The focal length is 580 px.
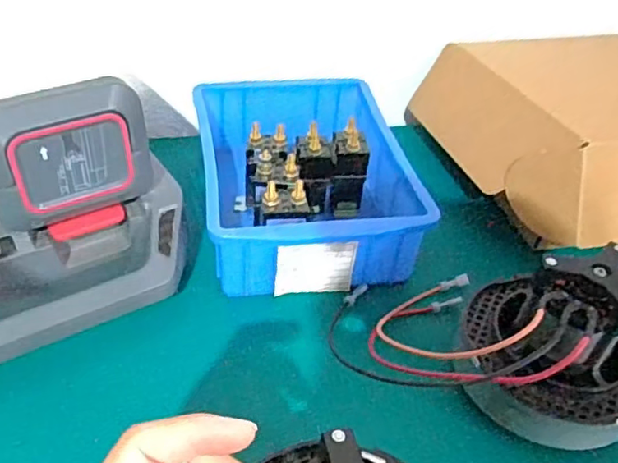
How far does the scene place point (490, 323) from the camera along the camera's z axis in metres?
0.411

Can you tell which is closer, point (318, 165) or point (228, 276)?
point (228, 276)

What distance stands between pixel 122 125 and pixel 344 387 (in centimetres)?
23.9

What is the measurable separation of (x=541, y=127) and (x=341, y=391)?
286 mm

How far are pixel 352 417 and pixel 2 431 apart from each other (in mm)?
251

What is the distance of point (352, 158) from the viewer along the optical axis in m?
0.521

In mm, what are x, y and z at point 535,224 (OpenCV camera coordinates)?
(189, -5, 503)

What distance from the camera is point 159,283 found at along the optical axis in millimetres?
426

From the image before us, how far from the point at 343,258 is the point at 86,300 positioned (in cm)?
19.9

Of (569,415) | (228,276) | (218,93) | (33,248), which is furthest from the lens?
(218,93)

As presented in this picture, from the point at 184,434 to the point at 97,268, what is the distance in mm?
278

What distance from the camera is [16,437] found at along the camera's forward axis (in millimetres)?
392

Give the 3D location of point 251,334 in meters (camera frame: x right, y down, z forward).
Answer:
(-0.045, 0.080, 0.443)

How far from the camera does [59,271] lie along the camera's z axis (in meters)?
0.424

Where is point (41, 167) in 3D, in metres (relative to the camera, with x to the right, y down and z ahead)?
(-0.175, -0.042, 0.374)

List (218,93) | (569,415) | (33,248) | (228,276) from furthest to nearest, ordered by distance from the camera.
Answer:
(218,93) > (228,276) > (33,248) > (569,415)

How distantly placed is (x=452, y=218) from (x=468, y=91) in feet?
0.410

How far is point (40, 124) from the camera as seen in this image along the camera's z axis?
14.42 inches

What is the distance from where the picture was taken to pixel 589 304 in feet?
1.151

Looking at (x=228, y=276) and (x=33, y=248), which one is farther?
(x=228, y=276)

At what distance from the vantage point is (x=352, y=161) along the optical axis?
0.522 m

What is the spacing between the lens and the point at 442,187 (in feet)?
2.056

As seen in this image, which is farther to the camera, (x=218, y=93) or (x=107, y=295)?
(x=218, y=93)
